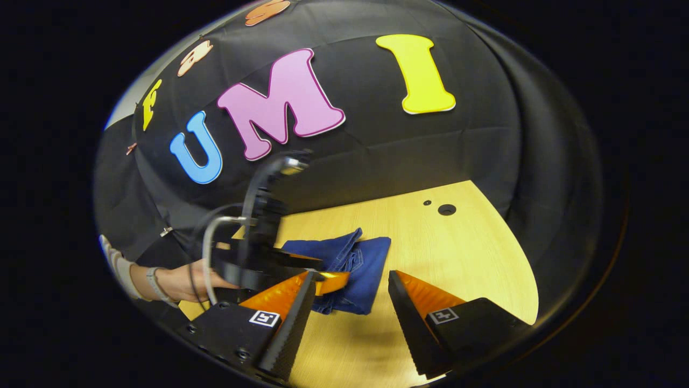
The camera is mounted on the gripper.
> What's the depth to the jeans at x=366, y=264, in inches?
14.0 in
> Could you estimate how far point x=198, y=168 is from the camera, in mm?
553 mm
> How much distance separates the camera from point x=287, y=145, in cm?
49.0 cm
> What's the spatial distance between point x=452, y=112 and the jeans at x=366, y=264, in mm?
499 mm
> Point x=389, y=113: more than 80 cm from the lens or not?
no
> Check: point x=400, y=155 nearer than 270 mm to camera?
no
